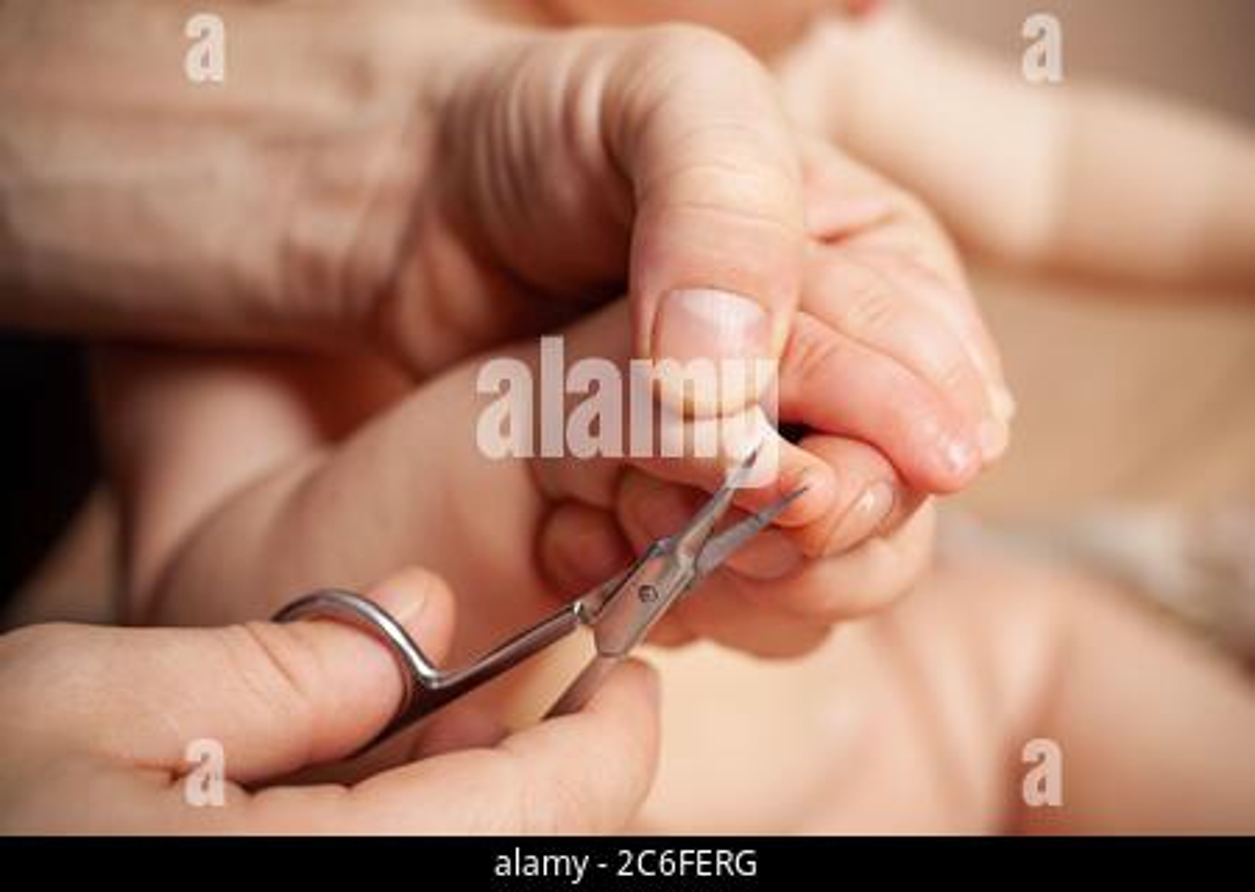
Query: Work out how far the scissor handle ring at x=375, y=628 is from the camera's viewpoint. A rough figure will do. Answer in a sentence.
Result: The scissor handle ring at x=375, y=628 is at a depth of 33 cm.
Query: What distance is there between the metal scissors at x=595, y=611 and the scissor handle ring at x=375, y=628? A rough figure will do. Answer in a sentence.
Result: The segment joining the metal scissors at x=595, y=611 and the scissor handle ring at x=375, y=628 has a length of 4 cm.
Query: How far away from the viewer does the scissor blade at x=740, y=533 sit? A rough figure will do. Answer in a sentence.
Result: The scissor blade at x=740, y=533 has a depth from the camera of 31 cm.
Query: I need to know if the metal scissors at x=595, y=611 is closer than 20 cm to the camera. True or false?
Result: false
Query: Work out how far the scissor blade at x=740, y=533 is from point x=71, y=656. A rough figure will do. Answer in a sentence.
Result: The distance separating the scissor blade at x=740, y=533 and point x=71, y=656 is roughly 10 cm.
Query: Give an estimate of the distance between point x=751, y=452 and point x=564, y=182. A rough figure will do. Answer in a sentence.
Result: The real-world distance between point x=751, y=452 and point x=564, y=182 is approximately 8 cm.
